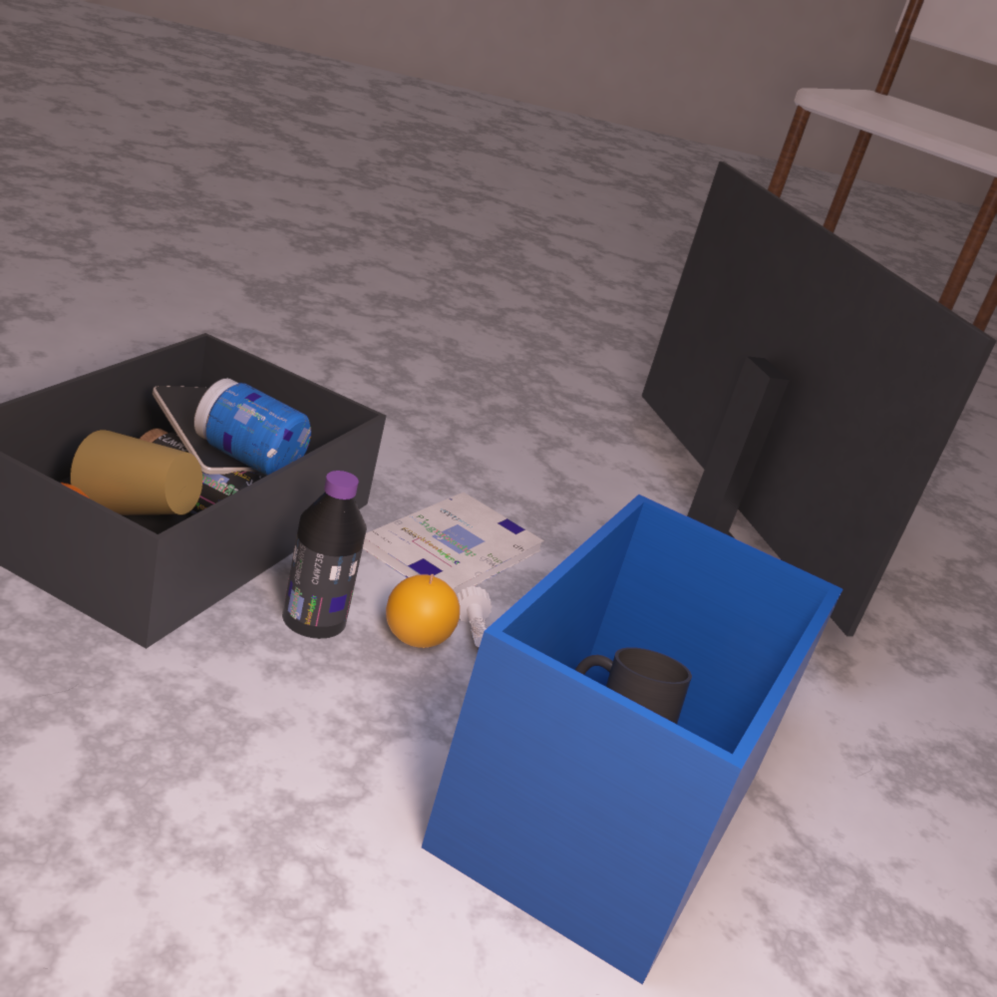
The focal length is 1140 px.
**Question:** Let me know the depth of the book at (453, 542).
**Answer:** 130.5 cm

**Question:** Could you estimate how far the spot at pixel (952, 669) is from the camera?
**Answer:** 135.8 cm

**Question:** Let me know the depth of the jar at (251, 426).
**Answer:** 116.8 cm

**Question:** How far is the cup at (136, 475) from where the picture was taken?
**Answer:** 113.7 cm

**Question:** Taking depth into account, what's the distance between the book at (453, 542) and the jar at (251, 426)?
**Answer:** 27.2 cm

